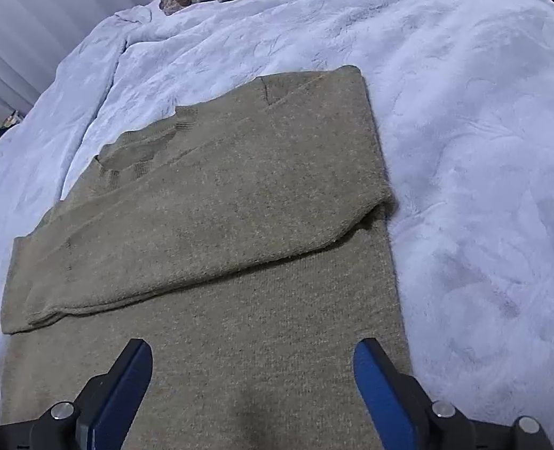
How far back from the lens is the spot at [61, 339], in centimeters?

roughly 24.0 cm

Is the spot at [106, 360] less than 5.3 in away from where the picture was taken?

no

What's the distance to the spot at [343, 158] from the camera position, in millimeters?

roughly 212 mm

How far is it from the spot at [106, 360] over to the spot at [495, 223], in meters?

roughly 0.267 m

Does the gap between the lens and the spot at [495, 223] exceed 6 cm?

yes

